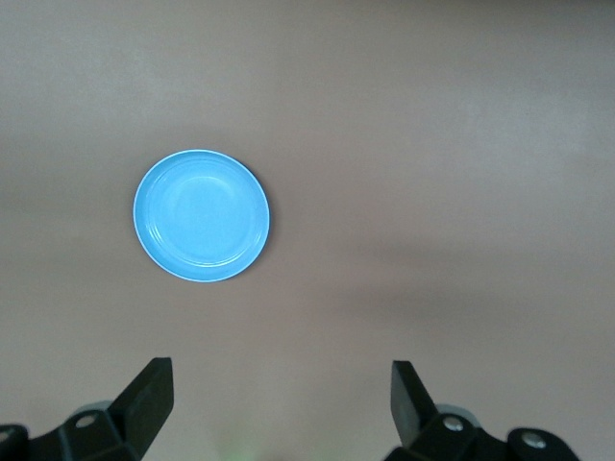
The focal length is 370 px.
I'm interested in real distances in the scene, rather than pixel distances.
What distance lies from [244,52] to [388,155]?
0.835 ft

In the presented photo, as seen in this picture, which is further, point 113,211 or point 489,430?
point 489,430

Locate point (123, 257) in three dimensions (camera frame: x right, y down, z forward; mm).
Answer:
(-291, 40, 577)

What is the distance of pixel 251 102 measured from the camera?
53.5 centimetres

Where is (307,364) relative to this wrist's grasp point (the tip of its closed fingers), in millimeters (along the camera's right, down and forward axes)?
(8, 165, 465)

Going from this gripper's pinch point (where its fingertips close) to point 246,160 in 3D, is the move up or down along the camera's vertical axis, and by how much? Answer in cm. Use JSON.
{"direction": "up", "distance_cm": 16.5}

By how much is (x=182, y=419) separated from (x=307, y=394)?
22.4cm

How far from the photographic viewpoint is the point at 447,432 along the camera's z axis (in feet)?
0.328

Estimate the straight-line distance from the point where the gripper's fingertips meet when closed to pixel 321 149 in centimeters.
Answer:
43.1

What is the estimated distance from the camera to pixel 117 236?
0.570m

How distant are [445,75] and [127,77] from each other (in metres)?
0.456

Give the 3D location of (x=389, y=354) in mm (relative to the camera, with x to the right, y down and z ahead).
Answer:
(136, 209, 631)

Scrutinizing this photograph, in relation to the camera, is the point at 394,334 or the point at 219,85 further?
the point at 394,334

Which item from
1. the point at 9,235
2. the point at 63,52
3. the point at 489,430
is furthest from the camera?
the point at 489,430

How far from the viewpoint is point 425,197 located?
1.890 feet

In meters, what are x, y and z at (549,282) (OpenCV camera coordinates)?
(0.398, 0.085, 0.614)

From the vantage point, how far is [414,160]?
56.4 centimetres

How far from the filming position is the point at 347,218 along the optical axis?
0.577 m

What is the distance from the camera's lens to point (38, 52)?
510mm

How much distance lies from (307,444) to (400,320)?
285mm

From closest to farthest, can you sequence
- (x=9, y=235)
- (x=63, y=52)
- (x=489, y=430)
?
(x=63, y=52) → (x=9, y=235) → (x=489, y=430)

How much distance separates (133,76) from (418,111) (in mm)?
414

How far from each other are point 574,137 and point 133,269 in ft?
2.342

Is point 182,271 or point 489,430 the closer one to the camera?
point 182,271

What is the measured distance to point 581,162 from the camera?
575 mm

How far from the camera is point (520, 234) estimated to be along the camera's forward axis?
0.595 metres

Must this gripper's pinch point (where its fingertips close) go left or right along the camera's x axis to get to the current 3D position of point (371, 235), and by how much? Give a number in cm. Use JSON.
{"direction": "right", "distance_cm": 10.7}
